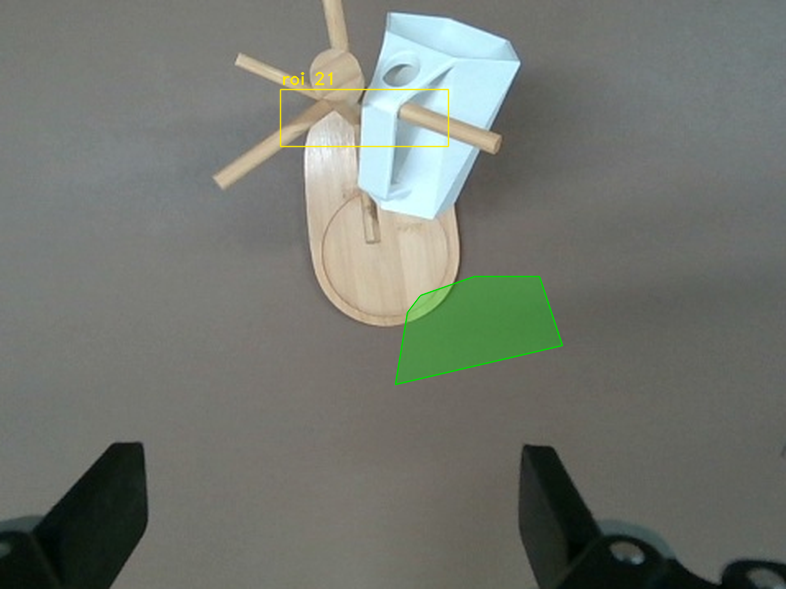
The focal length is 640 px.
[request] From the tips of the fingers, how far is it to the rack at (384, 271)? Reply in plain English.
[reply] Around 43.0 centimeters to the rack at (384, 271).
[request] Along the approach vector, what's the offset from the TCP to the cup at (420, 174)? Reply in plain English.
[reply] Close to 22.2 centimeters.
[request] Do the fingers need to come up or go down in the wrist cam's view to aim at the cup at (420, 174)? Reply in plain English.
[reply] Up, toward the cup at (420, 174).
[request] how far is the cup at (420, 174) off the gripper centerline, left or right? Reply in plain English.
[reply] 3.8 centimeters to the right or so.
